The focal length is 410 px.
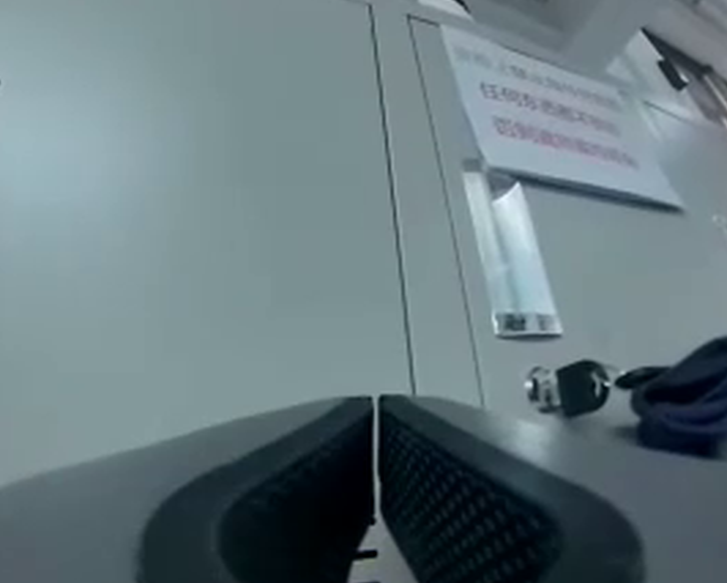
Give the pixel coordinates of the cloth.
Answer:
[709, 387]

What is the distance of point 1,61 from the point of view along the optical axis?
0.493 feet

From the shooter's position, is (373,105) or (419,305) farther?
(373,105)

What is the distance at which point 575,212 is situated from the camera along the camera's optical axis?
0.243 meters

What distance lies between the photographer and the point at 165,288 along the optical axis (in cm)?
14.8

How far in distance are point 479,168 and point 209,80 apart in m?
0.160

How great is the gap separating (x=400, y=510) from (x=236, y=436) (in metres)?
0.048

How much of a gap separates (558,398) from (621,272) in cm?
10.8

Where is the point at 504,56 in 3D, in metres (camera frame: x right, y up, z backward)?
(0.118, 0.190, -0.292)

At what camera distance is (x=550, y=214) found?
0.766 feet

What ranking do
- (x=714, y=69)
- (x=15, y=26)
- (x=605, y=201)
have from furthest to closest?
1. (x=714, y=69)
2. (x=605, y=201)
3. (x=15, y=26)

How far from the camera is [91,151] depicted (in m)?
0.155

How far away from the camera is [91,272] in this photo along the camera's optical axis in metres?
0.140

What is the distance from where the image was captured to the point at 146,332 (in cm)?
14.1

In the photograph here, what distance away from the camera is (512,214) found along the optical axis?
0.222m

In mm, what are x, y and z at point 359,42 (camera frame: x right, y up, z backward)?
(-3, 163, -239)

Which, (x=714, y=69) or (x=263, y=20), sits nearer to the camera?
(x=263, y=20)

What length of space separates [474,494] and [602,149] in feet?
0.990
